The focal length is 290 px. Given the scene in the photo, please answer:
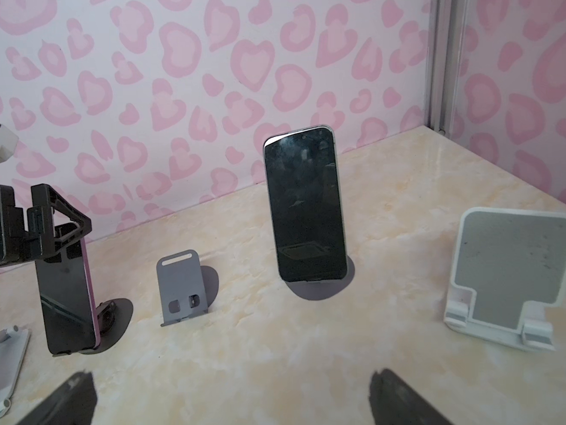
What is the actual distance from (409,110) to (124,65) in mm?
514

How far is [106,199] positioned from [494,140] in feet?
2.251

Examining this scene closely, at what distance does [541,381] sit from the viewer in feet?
0.827

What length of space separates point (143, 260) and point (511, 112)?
59.2 cm

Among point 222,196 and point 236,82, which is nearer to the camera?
point 236,82

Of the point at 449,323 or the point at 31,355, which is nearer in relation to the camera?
the point at 449,323

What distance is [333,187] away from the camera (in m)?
0.297

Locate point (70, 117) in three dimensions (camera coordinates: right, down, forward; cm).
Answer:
(-37.2, -15.7, 45.1)

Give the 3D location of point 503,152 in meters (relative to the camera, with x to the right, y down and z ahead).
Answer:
(0.326, -0.084, 0.514)

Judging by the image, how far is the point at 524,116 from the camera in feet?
1.535

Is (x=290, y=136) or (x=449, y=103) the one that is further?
(x=449, y=103)

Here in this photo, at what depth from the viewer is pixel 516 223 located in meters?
0.250

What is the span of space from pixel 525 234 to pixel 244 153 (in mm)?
420

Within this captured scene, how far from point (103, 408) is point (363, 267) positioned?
329mm

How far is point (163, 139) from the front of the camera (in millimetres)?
508

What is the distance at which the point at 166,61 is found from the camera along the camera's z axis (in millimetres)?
451

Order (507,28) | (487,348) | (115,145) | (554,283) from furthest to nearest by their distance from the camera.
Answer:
(115,145), (507,28), (487,348), (554,283)

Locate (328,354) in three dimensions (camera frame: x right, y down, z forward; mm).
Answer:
(41, 129, 288)

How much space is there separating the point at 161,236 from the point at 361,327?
36.0cm

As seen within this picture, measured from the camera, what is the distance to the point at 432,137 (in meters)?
0.544

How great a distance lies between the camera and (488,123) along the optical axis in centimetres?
52.6

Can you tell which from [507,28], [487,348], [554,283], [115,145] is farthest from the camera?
[115,145]

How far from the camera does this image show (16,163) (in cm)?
46.0
